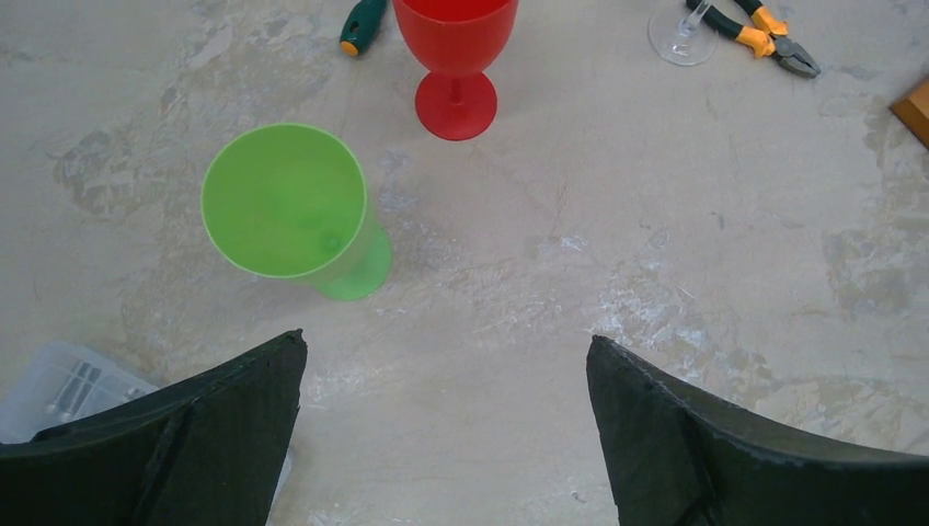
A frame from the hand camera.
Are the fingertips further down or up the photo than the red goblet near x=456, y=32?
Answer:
down
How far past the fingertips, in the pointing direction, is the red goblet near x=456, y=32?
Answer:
19.8 centimetres
